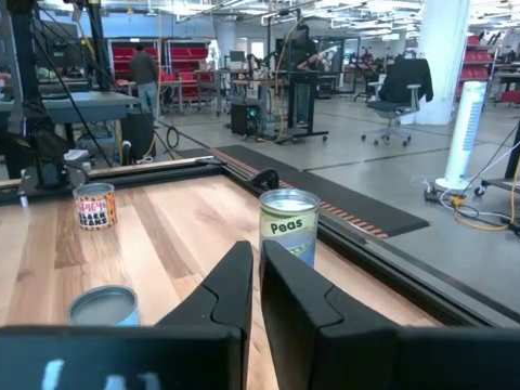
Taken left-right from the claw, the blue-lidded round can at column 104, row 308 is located 13.3 centimeters left.
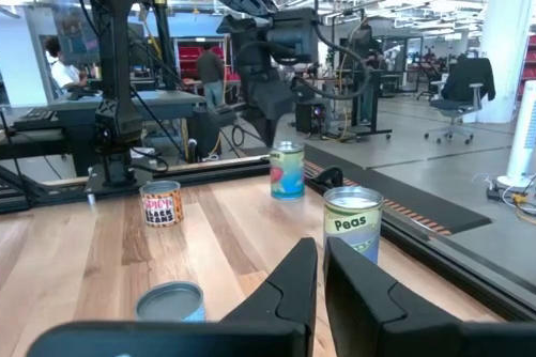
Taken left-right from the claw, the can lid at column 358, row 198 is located 6.7 centimeters right.
